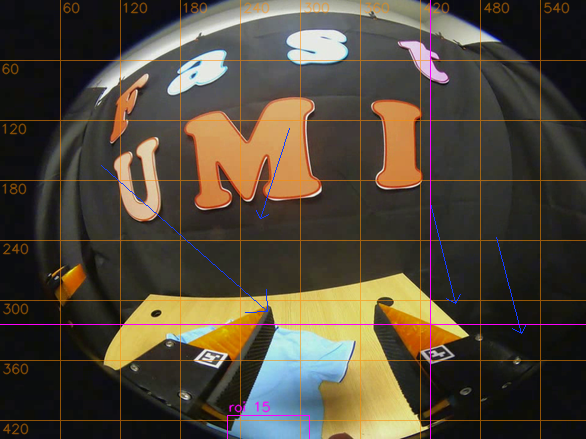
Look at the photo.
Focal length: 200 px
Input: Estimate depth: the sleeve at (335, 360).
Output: Depth: 32.1 cm.
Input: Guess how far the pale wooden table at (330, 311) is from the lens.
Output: That's 52.0 cm.
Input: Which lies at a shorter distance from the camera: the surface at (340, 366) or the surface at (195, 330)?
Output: Going with the surface at (340, 366).
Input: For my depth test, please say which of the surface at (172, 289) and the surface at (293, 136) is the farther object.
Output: Probably the surface at (172, 289).
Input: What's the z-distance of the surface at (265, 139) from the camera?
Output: Looks like 47.1 cm.
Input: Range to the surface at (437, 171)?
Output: That's 49.3 cm.
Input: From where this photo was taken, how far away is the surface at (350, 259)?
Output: I'd say 60.6 cm.
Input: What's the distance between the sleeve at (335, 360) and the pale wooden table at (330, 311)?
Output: About 20.4 cm, straight-line.
